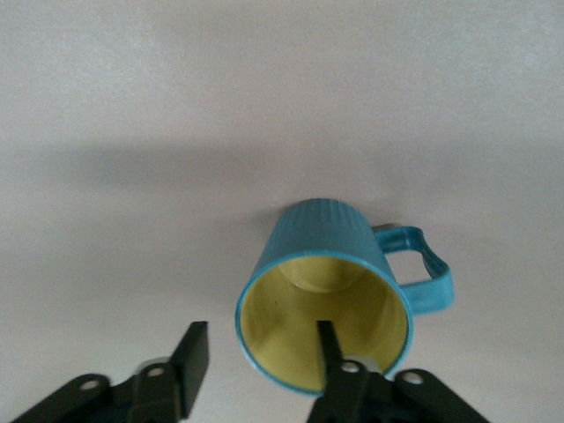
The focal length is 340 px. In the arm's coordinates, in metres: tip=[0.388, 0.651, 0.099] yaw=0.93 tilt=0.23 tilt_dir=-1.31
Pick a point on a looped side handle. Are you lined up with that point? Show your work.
Looped side handle: at (431, 297)
Where the gripper would land: (285, 261)
Error right in the picture ≈ 0.081 m
Error up in the picture ≈ 0.017 m, after correcting for the viewing angle (in raw pixels, the point is below the landing spot)
Picture right, in the arm's axes = (cos(yaw), sin(yaw)) = (cos(0.93), sin(0.93)) = (0.598, 0.802)
Picture up, in the arm's axes = (-sin(yaw), cos(yaw)) = (-0.802, 0.598)
Move = error right × picture right + error up × picture up = 0.081 × (0.598, 0.802) + 0.017 × (-0.802, 0.598) = (0.035, 0.075) m
New position = tip + move = (0.388, 0.651) + (0.035, 0.075) = (0.423, 0.726) m
Length of the move = √(0.035² + 0.075²) = 0.083 m
Lined up (within 0.02 m)? 0.083 ≥ 0.02, so no
